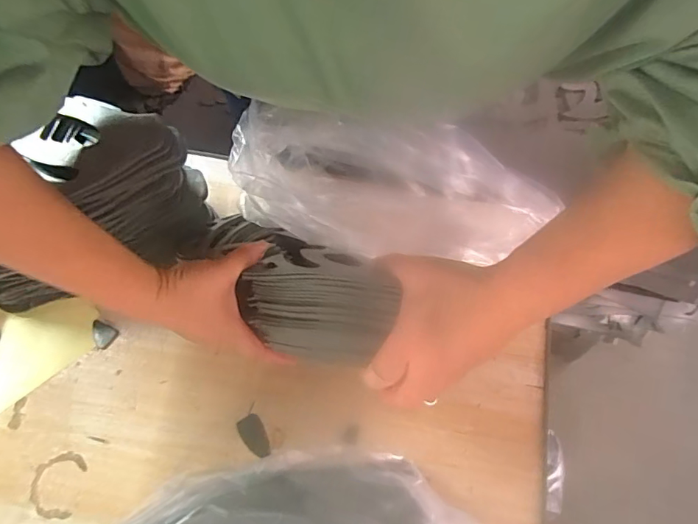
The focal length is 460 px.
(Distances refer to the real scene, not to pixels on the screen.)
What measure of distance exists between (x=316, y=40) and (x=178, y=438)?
0.403 meters

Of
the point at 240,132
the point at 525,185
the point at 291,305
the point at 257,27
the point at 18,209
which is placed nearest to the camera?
the point at 257,27

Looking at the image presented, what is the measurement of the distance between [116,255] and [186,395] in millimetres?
201

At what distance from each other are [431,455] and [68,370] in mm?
393

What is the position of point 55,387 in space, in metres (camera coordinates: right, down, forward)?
(-0.310, 0.133, 0.492)

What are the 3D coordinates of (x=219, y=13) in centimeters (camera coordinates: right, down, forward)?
(-6.8, -13.1, 24.4)

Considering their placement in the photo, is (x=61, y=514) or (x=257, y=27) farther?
(x=61, y=514)

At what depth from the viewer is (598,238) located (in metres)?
0.298

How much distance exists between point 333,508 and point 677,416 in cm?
146.8

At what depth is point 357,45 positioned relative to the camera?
267 millimetres

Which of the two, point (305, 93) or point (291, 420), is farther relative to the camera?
point (291, 420)

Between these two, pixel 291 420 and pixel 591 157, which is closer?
pixel 291 420

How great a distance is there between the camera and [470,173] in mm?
517

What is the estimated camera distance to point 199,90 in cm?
156.3

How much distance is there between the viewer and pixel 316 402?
483 millimetres

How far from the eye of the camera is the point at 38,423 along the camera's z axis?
479mm

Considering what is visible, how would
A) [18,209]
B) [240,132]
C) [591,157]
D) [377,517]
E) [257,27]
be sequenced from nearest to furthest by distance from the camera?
1. [257,27]
2. [18,209]
3. [377,517]
4. [240,132]
5. [591,157]

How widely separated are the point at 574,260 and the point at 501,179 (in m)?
0.235

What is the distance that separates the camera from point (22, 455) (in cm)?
46.8

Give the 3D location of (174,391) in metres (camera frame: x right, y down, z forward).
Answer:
(-0.184, 0.137, 0.490)

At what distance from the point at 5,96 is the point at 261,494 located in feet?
1.032

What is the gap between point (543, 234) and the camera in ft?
1.055

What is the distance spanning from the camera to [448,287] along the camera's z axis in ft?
1.083
